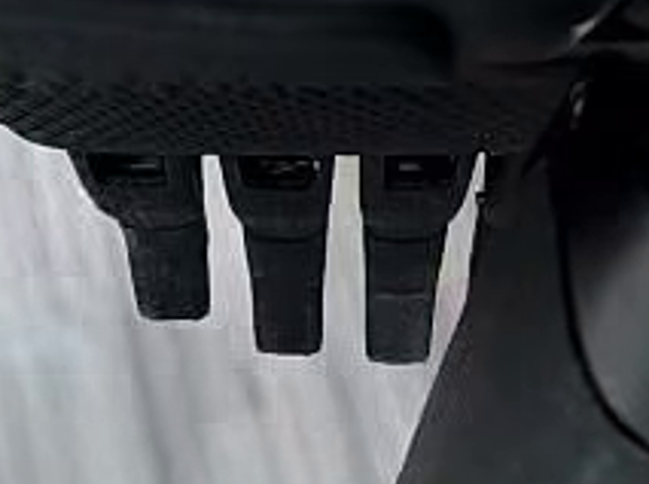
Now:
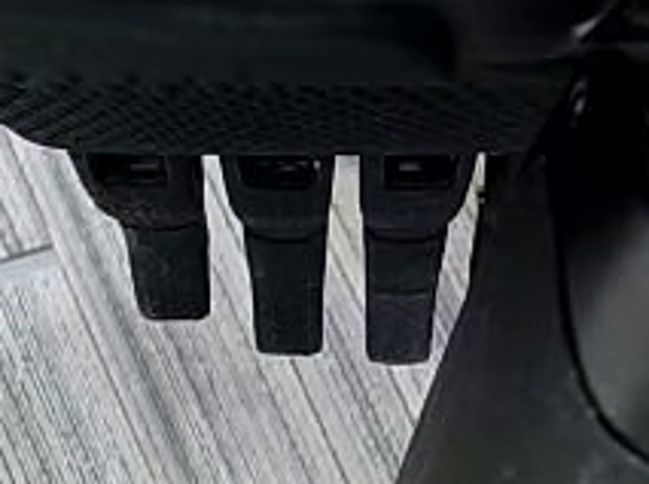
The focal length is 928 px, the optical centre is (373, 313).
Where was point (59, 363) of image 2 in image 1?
[72, 423]
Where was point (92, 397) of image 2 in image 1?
[99, 463]
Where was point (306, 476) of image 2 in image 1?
out of view
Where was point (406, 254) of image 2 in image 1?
on the gripper
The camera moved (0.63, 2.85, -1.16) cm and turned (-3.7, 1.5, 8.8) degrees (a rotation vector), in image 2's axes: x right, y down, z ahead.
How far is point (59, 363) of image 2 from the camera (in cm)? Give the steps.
Same point in image 1: (72, 423)
Lens distortion: small
With the camera's turn undone = (72, 423) rotated by (3.7, -1.5, -8.8) degrees = (63, 410)
Shift in y = 410 − 363 = 47 px
Pixels from centre = 410 − 313 = 97 px
Depth = (focal length × move down − pixels from centre × move ahead) ÷ shift = (928 × 2.85 − 97 × (-1.16)) ÷ 47 = (2644.8 − (-112.52)) ÷ 47 = 2757.32 ÷ 47 = 58.7 cm
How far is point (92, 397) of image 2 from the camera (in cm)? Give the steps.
Same point in image 1: (99, 463)
Lens distortion: small
With the camera's turn undone = (99, 463) rotated by (3.7, -1.5, -8.8) degrees = (97, 445)
Shift in y = 445 − 397 = 48 px
Pixels from centre = 445 − 313 = 132 px
Depth = (focal length × move down − pixels from centre × move ahead) ÷ shift = (928 × 2.85 − 132 × (-1.16)) ÷ 48 = (2644.8 − (-153.12)) ÷ 48 = 2797.92 ÷ 48 = 58.3 cm
